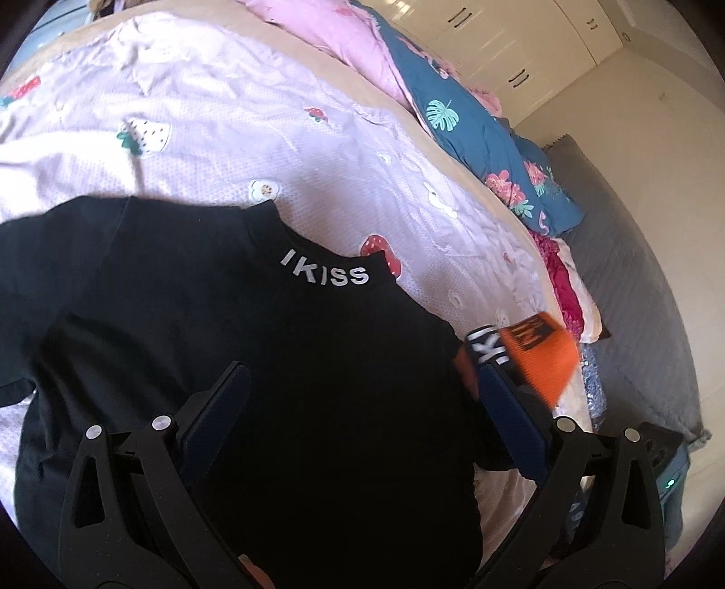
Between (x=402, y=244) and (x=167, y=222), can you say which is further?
(x=402, y=244)

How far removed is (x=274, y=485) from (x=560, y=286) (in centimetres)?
125.4

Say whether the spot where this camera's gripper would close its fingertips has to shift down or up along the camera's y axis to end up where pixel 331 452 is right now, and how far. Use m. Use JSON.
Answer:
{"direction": "down", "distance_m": 0.091}

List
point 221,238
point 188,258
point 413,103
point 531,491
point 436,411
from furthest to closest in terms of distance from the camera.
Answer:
1. point 413,103
2. point 531,491
3. point 436,411
4. point 221,238
5. point 188,258

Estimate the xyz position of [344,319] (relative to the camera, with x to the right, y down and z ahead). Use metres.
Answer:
(-0.016, 0.028, 0.255)

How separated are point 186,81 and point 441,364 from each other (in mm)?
504

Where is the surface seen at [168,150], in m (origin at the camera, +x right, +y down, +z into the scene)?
(-0.196, -0.140, 0.205)

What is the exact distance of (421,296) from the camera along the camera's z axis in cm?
35.6

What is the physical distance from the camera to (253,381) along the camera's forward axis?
0.179 m

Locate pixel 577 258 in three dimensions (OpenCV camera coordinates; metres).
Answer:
(1.199, -0.169, 1.208)

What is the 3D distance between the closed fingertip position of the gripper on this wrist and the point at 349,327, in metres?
0.124

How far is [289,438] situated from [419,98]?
38.34 inches

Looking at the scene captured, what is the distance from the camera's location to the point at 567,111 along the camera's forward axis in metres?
1.675

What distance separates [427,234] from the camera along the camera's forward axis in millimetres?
439

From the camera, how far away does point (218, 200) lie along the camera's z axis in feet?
0.749

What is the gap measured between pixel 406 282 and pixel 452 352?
105 mm

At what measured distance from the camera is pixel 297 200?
0.946ft

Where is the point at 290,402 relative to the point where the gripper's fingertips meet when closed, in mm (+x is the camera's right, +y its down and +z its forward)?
(-53, 49, 58)

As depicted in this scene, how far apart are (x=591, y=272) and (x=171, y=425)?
1.686 metres

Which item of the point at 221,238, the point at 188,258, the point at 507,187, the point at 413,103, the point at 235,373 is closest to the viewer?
the point at 235,373

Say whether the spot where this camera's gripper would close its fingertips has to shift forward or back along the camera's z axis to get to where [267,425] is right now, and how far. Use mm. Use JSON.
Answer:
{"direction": "forward", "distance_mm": 39}

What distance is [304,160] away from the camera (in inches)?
12.94

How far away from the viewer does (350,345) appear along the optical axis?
9.66 inches

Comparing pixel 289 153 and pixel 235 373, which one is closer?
pixel 235 373

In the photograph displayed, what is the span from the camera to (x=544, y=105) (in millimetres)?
1913

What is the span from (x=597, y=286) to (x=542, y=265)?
477mm

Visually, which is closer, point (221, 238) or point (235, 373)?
point (235, 373)
